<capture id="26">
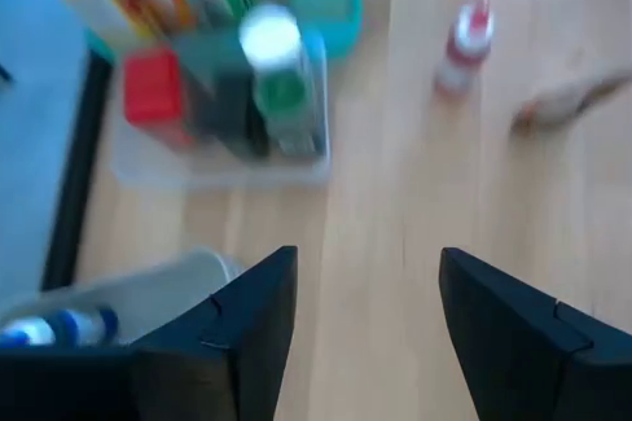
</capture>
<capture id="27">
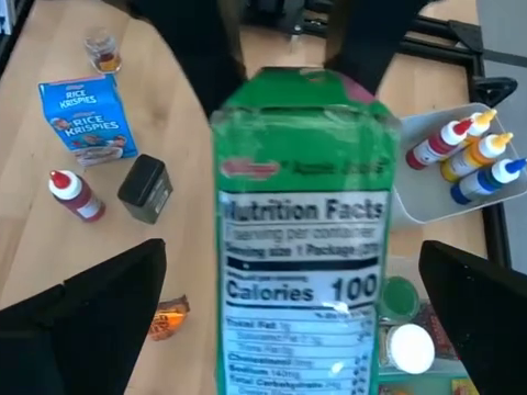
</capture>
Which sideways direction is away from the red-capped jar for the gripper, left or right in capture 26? Left
